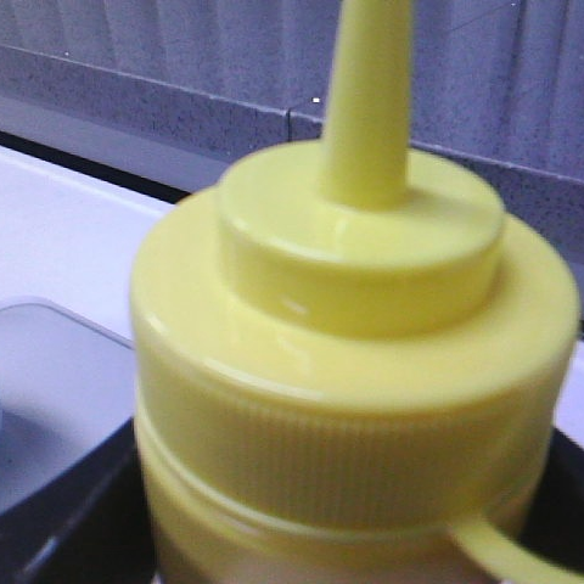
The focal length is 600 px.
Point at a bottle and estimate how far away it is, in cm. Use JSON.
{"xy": [355, 331], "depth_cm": 6.8}
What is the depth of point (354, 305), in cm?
6.6
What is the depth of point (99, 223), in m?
0.438
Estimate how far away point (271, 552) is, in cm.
6.9
